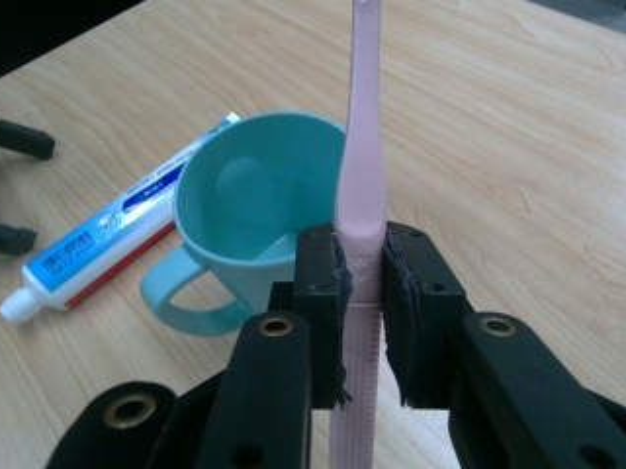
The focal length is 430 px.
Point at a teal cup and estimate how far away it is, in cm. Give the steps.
Position in the image: (257, 180)
Edge pixels: (206, 336), (286, 111)
Size in the image = √((286 - 206)² + (336 - 111)²) = 239 px
Physical size ≈ 12.1 cm
Distance = focal length × physical size / size in the image = 430 × 12.1 / 239 = 21.8 cm
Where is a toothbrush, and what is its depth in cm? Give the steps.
Position in the image: (360, 182)
Edge pixels: (336, 233), (383, 235)
Size in the image = √((383 - 336)² + (235 - 233)²) = 47 px
Physical size ≈ 1.0 cm
Distance = focal length × physical size / size in the image = 430 × 1.0 / 47 = 9.1 cm
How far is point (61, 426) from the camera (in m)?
0.238
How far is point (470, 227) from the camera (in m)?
0.279
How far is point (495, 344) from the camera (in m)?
0.066
